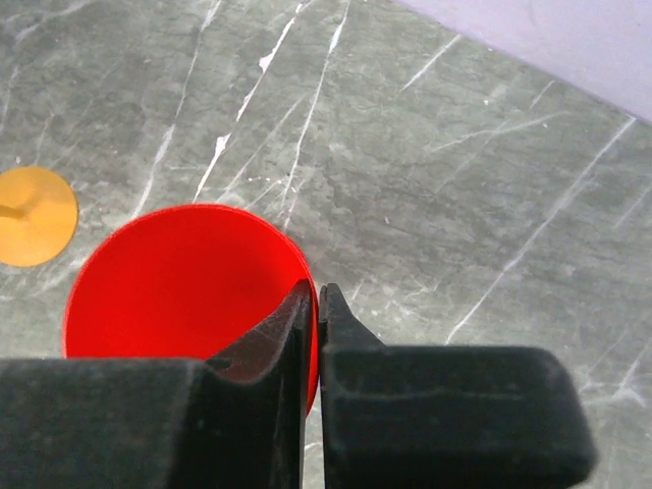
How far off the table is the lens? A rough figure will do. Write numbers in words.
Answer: twenty-nine centimetres
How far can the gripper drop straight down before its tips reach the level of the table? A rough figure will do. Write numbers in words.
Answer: fourteen centimetres
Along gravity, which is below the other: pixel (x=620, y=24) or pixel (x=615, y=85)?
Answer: pixel (x=615, y=85)
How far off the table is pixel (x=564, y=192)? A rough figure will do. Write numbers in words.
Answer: zero centimetres
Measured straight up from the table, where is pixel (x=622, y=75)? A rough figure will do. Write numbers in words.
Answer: three centimetres
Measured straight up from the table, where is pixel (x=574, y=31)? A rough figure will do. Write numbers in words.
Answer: four centimetres
